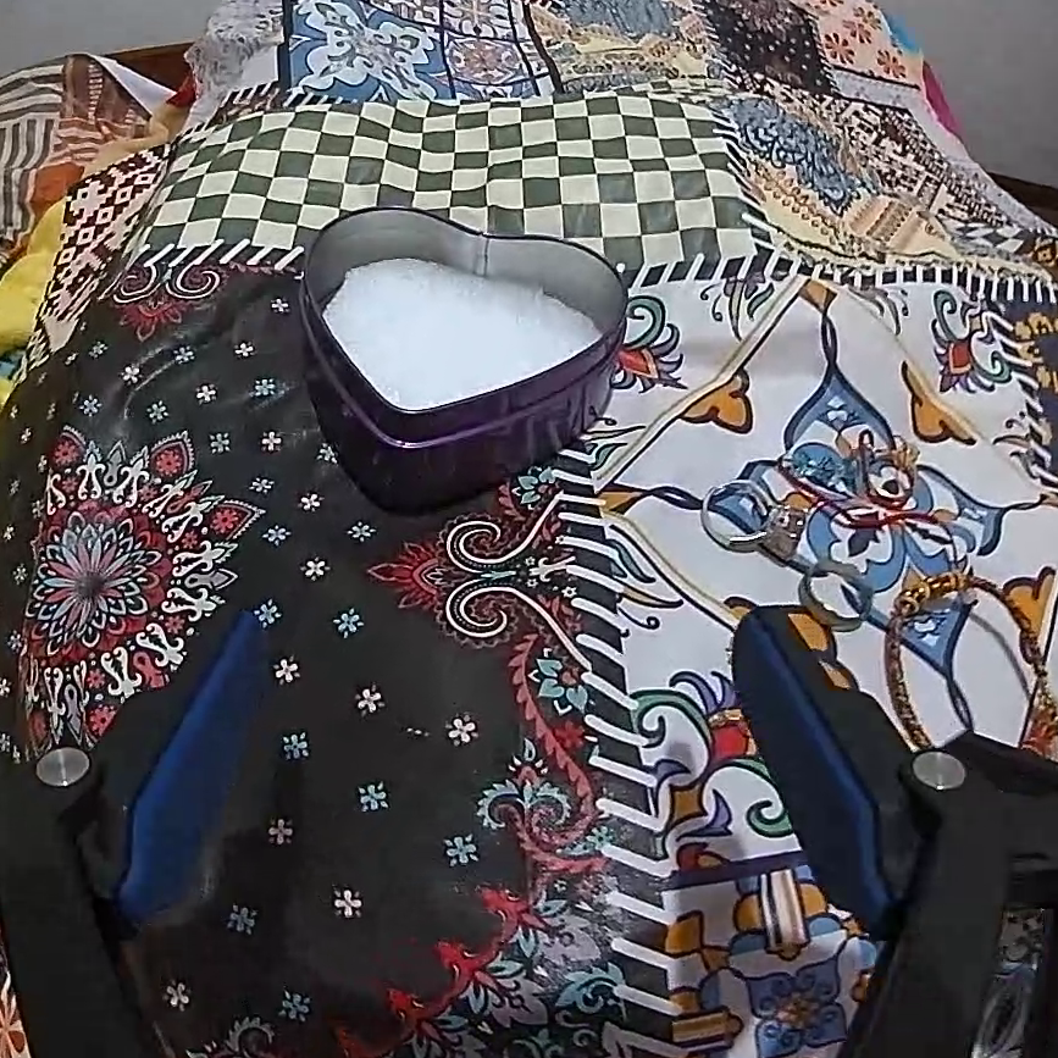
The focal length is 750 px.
Input: Would a 2 inches slot accommodate the purple heart-shaped box widthwise? Return a boolean.
Output: False
Input: Depth of the patchwork bedspread at [572, 978] from the viewer, in inches? Round it. Number only.
Output: 4
